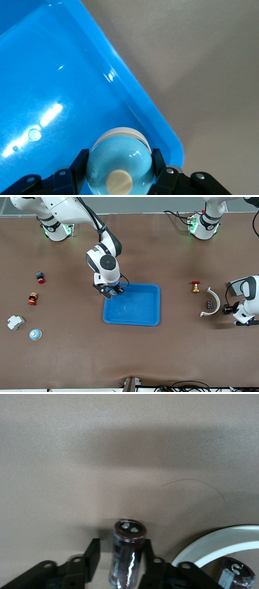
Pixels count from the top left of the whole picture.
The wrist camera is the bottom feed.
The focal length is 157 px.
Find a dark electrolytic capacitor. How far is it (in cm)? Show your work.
Location: (128, 546)
Edge pixels: (113, 553), (141, 556)
Span in the image = √((141 - 113)² + (556 - 553)²) = 28 px
Actual span ≈ 2.5 cm
Distance from the camera = focal length · actual span / span in the image = 157 · 2.5 / 28 = 14.0 cm
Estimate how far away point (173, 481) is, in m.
0.140
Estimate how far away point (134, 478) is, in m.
0.141
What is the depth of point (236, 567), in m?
0.151
